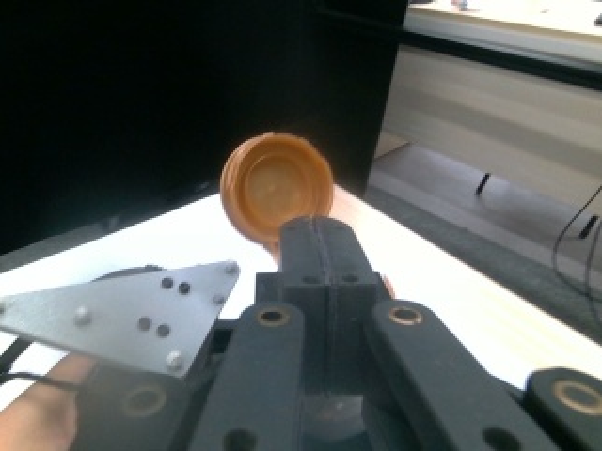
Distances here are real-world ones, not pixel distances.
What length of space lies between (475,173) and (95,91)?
164.4 cm

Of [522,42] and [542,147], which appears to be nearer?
[522,42]

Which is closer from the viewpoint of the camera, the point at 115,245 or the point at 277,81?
the point at 115,245

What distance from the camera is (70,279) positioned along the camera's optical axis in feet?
1.457

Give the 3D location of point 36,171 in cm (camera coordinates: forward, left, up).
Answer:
(83.6, 56.5, 11.5)

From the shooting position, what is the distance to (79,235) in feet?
3.402

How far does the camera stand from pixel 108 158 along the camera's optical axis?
920mm

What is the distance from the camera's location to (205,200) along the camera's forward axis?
569mm

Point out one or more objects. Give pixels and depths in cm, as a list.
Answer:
- orange cap (277,188): 15.0 cm

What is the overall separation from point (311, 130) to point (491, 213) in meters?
0.878

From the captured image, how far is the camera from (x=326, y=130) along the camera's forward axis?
1.308 meters

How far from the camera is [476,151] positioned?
4.816 ft

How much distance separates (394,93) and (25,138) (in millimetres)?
1265

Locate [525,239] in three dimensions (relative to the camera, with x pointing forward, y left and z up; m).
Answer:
(1.555, -0.826, -0.052)

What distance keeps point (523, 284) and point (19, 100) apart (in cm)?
148.0

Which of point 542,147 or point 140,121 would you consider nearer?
point 140,121

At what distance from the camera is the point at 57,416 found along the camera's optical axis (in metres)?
0.170

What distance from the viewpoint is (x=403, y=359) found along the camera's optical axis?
62mm
